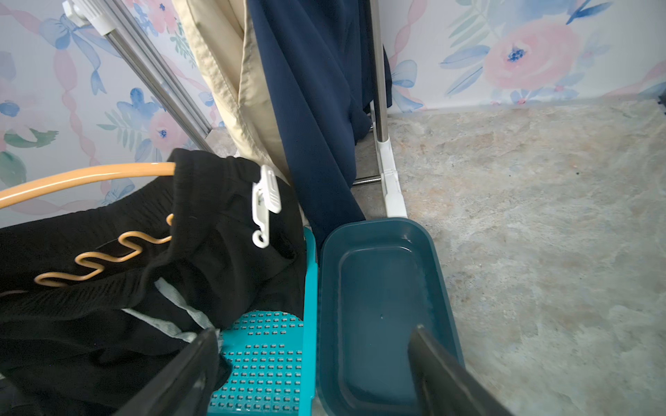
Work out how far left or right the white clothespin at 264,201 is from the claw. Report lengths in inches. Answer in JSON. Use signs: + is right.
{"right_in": -1.9}
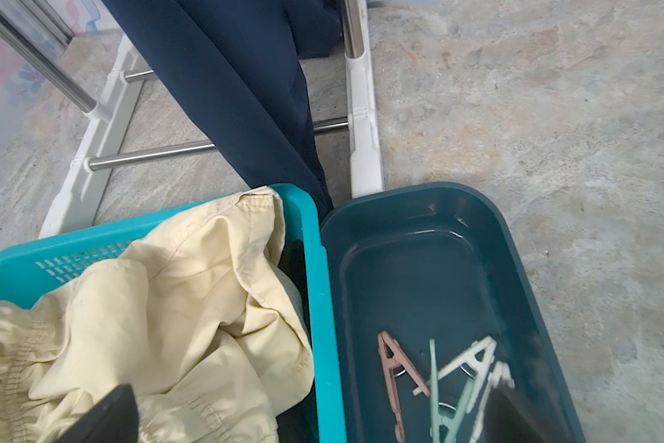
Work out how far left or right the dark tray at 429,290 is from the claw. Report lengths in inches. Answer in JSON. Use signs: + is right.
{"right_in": 4.1}
